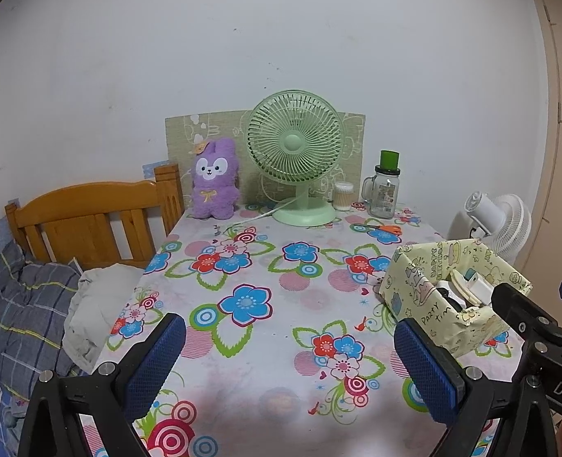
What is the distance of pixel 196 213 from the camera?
2.209ft

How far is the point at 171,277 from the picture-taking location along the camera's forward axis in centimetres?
43.7

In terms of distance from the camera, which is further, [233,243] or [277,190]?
[277,190]

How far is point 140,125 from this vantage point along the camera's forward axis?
0.640 metres

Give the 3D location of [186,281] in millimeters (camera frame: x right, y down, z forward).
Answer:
(-171, 93, 425)

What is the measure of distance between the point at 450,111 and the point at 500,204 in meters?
0.392

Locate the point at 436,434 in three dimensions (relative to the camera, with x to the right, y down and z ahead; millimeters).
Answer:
(167, 219, 161)

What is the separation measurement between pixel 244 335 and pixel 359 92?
702 millimetres

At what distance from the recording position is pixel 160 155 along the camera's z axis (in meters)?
0.689

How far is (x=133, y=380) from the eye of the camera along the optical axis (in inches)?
2.37

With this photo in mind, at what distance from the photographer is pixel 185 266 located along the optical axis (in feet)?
1.537

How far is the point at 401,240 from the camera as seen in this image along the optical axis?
552 millimetres

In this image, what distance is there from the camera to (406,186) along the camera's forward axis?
785mm

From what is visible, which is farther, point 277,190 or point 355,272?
point 277,190

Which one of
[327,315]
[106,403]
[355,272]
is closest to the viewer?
[106,403]

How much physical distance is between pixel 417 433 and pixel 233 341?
258mm

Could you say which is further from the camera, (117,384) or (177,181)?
(177,181)

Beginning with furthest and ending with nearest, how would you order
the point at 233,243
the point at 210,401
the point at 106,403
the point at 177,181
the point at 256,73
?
the point at 177,181 → the point at 256,73 → the point at 233,243 → the point at 210,401 → the point at 106,403

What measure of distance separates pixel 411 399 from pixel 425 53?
3.013 feet

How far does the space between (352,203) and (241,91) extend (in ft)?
1.575

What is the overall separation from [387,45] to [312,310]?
77.6 centimetres

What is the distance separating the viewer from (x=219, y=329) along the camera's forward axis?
1.073 ft

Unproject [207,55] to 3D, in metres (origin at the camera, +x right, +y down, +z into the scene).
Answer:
(-0.213, -0.498, 0.573)
